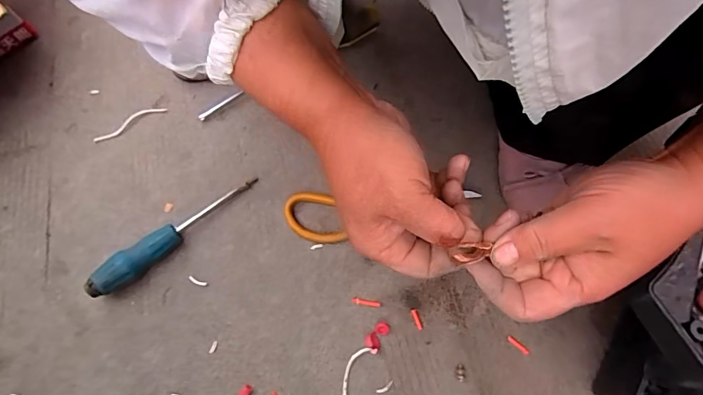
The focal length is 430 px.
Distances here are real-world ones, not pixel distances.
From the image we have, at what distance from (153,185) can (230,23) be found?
0.314 metres

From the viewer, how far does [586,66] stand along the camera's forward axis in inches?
6.36

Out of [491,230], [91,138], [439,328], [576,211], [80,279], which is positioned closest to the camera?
[576,211]

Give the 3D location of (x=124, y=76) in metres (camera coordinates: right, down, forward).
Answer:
(-0.285, -0.153, 0.560)

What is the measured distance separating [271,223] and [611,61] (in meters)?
0.372

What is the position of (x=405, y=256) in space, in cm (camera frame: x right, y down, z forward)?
(3.3, 3.6, 26.5)

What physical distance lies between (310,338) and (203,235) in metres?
0.161

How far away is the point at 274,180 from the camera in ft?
1.621

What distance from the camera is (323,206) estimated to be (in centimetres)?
48.0

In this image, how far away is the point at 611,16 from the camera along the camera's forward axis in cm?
14.4

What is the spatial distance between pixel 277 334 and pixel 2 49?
20.10 inches

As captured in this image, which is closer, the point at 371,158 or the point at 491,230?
the point at 371,158

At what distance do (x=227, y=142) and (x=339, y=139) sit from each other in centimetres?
30.9

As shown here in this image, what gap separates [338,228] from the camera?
18.45 inches

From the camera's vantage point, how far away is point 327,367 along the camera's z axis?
0.414 m

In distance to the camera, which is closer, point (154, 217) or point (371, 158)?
point (371, 158)

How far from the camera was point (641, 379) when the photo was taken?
0.313m

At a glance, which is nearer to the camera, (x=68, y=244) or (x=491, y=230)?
(x=491, y=230)

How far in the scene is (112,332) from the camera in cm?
44.1

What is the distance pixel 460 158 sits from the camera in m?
0.267

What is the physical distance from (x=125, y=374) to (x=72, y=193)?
0.213 metres

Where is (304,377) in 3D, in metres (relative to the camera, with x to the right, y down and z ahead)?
(-0.044, 0.170, 0.413)

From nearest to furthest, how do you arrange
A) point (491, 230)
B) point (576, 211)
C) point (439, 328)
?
point (576, 211), point (491, 230), point (439, 328)
